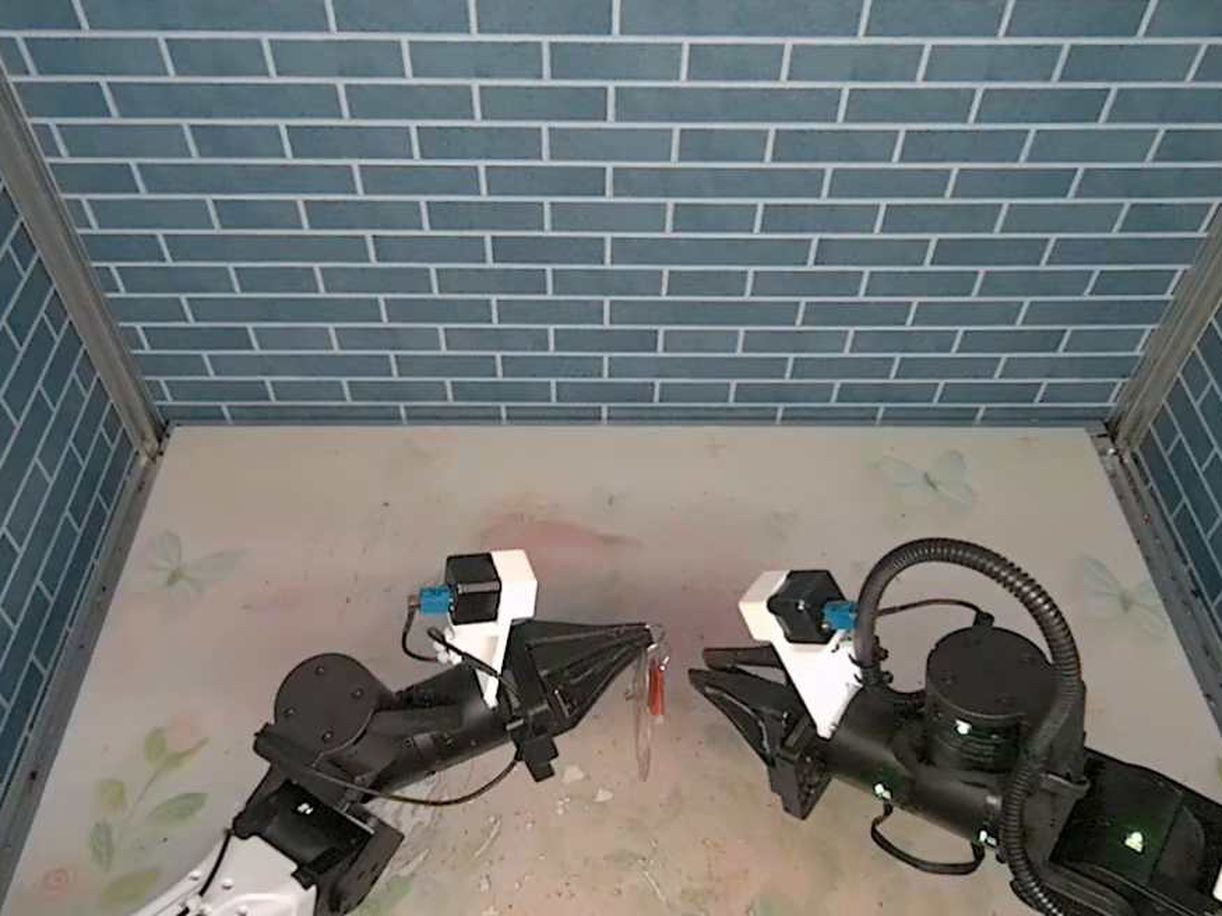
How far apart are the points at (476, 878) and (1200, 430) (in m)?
0.91
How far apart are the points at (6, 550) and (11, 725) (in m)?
0.17
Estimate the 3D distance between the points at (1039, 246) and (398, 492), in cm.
74.7
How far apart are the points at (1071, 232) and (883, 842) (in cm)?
76.2
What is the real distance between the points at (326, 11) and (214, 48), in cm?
11.0
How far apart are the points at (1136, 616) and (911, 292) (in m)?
0.41
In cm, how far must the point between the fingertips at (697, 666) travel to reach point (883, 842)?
15.2
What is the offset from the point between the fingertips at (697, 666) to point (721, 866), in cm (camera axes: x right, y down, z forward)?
4.3, 20.9, 24.1
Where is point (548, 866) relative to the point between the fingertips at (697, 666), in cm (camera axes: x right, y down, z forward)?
-10.7, 20.9, 24.2
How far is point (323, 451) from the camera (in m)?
1.22
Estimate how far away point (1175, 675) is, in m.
1.04
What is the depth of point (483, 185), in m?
1.03
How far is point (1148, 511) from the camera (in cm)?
121.9
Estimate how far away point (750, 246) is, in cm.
107.8
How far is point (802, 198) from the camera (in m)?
1.03
